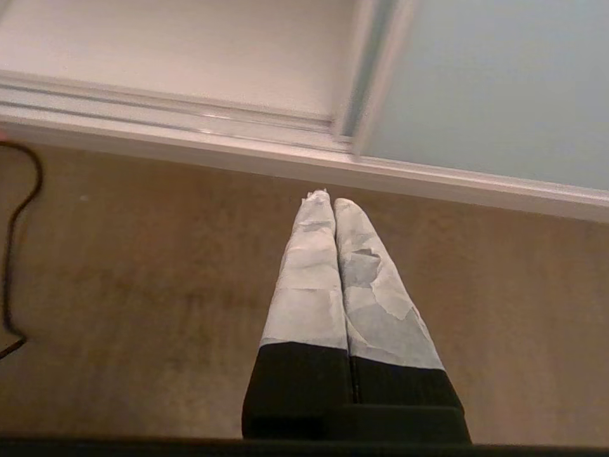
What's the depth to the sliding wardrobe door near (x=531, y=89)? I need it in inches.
23.4 in or so.
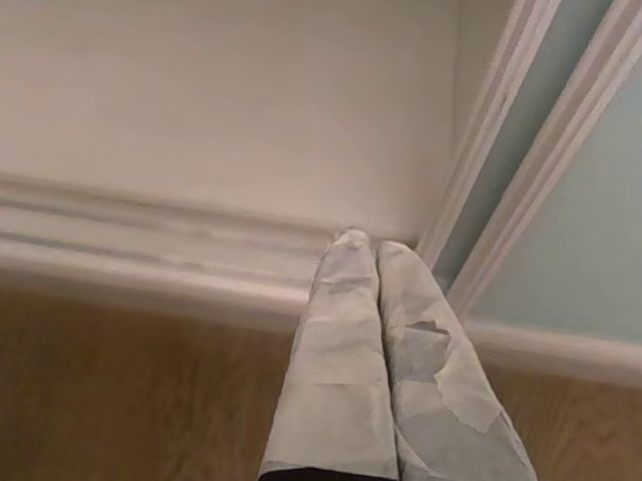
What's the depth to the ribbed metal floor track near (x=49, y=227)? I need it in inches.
28.2 in or so.
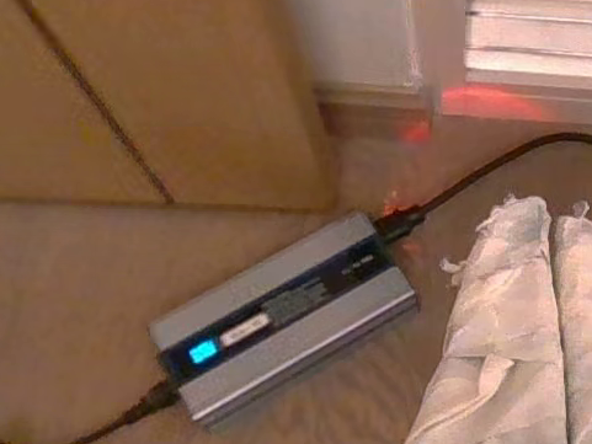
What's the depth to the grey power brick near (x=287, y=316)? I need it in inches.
28.2 in or so.
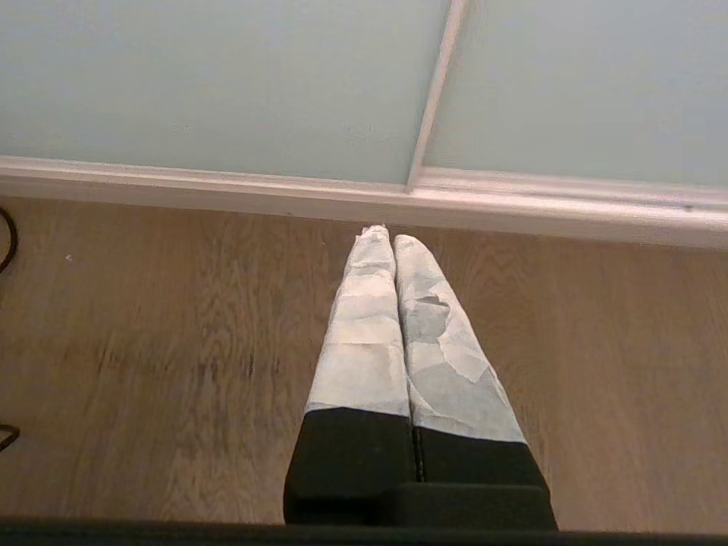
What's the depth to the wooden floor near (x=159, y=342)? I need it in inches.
28.5 in or so.
